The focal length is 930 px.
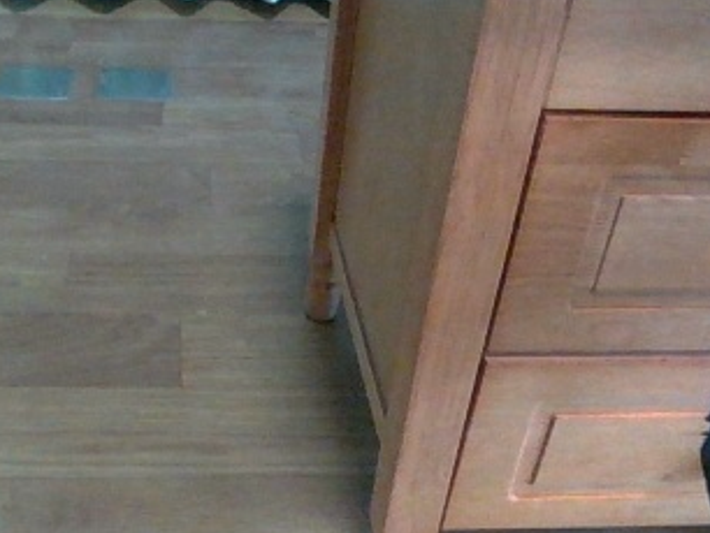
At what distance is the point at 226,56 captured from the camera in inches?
62.66

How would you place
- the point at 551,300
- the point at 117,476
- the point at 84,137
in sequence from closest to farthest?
the point at 551,300, the point at 117,476, the point at 84,137

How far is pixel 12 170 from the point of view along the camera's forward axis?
1196 mm

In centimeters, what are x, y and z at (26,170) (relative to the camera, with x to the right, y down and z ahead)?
(-44.1, -13.0, 120.0)

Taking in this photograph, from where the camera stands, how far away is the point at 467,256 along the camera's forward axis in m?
0.481

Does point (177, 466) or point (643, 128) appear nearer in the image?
point (643, 128)

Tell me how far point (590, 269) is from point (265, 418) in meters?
0.438

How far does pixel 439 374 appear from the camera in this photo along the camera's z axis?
1.731 feet

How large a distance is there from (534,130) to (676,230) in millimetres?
105

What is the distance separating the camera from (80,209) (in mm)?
1129

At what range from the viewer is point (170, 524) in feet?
2.430

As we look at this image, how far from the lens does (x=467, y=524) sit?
60.5 cm

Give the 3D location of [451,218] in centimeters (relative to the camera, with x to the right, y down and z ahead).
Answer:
(4.7, -2.4, 46.9)

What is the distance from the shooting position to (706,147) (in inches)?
18.34

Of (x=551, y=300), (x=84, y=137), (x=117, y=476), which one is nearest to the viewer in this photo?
(x=551, y=300)

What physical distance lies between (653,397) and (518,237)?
0.154 meters

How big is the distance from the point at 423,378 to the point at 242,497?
1.016ft

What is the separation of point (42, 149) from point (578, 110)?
0.982 meters

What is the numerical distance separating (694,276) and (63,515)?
51.0 centimetres

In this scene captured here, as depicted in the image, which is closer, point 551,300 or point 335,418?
point 551,300

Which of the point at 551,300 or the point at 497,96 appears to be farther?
the point at 551,300

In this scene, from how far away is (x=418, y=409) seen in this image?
1.781 ft

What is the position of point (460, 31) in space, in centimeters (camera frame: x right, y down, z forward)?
(5.3, -12.1, 48.5)
